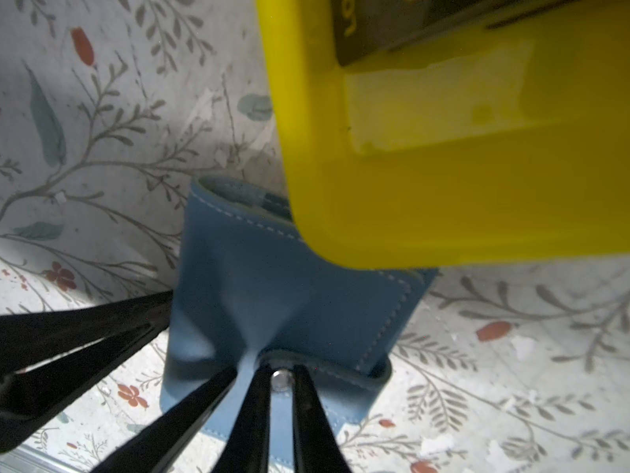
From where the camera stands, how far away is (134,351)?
0.323ft

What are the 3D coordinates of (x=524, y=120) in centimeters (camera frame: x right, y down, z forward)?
(5.1, -2.7, 7.1)

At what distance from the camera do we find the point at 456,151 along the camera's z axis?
71 millimetres

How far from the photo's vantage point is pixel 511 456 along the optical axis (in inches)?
4.77

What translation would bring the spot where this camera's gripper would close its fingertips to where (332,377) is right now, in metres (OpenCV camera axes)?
(0.016, -0.008, -0.011)

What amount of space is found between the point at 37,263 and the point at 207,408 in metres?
0.11

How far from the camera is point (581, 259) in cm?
8.5

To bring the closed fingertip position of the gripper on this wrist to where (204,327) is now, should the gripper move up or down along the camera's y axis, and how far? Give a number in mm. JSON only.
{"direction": "up", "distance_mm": 20}

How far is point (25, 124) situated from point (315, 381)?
13.2cm

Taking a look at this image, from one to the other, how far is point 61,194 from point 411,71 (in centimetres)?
12.8

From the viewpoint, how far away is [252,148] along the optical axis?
0.265 feet

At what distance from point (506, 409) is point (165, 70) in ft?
0.54

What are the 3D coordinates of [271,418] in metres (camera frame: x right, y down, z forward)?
(-0.017, 0.064, 0.100)

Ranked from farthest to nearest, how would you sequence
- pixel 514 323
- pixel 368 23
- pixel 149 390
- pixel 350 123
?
pixel 149 390 → pixel 514 323 → pixel 350 123 → pixel 368 23

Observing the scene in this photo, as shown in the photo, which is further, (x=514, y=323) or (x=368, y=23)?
(x=514, y=323)

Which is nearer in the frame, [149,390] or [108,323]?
[108,323]

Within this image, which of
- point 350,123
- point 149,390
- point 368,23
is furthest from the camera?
point 149,390

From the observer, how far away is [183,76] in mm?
74

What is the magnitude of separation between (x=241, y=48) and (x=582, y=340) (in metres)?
0.13

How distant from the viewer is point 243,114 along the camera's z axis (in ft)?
0.25

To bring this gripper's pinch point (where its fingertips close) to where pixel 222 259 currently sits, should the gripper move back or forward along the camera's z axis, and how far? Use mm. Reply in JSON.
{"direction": "back", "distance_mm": 18}

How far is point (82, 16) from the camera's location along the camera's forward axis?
6.9 cm

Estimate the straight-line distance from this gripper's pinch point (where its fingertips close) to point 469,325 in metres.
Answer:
0.07

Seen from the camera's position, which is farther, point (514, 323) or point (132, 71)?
point (514, 323)

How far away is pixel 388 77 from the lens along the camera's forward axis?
69 mm

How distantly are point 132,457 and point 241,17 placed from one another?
0.345 feet

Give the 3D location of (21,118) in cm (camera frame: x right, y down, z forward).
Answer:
(-10.6, -4.0, 8.3)
